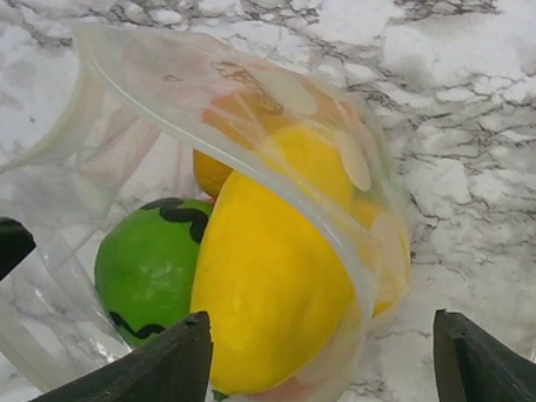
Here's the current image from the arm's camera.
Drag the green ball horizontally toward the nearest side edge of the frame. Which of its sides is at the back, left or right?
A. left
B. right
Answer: B
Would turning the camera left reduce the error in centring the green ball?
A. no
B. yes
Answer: B
